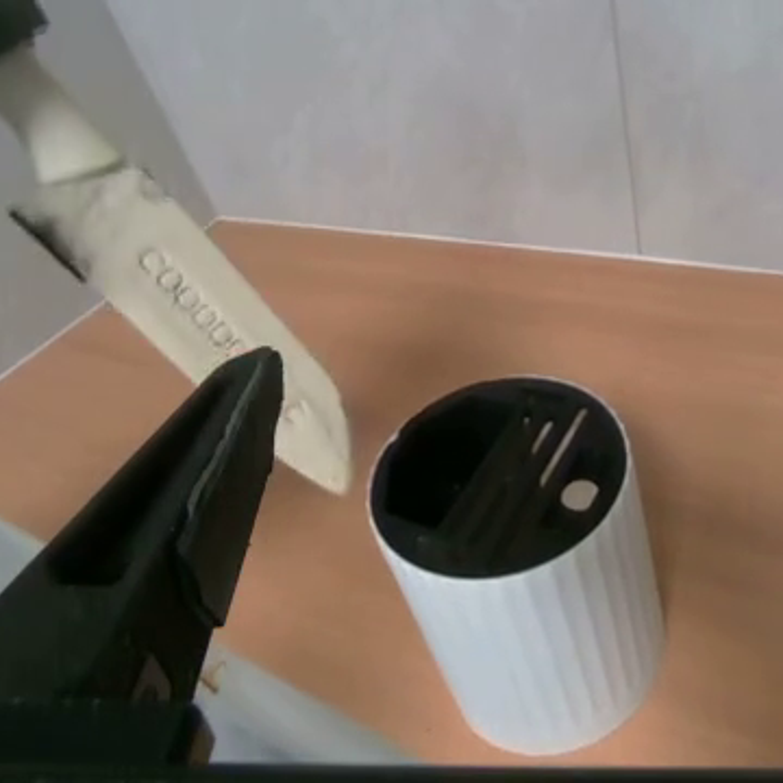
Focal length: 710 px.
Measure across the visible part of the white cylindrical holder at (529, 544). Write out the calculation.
True size ≈ 23.0 cm
Edge pixels: (456, 394), (617, 725)
Apparent size = √((617 − 456)² + (725 − 394)²) = 368 px
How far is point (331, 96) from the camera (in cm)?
96.2
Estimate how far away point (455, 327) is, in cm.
88.7
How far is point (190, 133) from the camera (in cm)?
117.0
